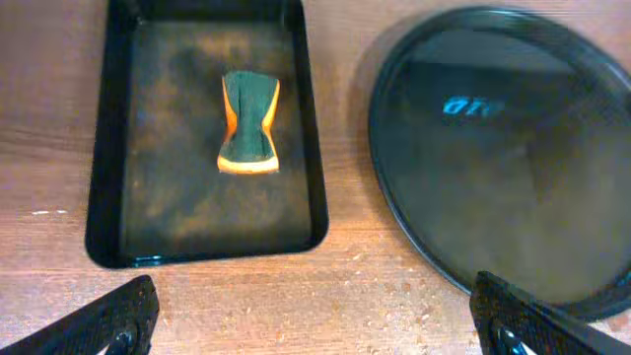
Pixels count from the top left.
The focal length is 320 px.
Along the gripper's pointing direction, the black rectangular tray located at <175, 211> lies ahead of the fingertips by 6.9 in.
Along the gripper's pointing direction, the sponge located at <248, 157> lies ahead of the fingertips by 7.6 in.
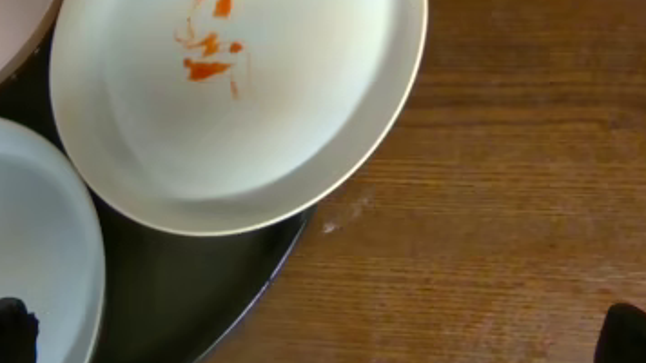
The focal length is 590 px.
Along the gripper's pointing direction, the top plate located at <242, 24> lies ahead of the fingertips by 8.1 in.
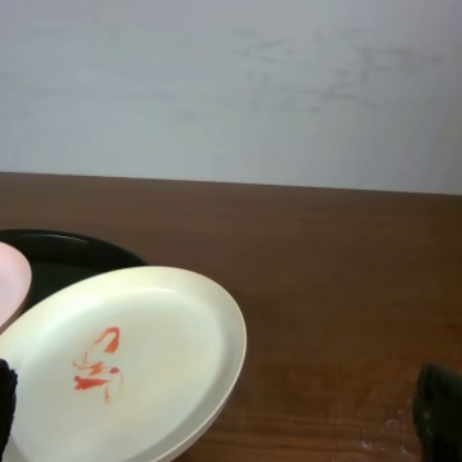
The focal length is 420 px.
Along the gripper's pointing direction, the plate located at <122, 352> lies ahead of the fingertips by 6.5 in.
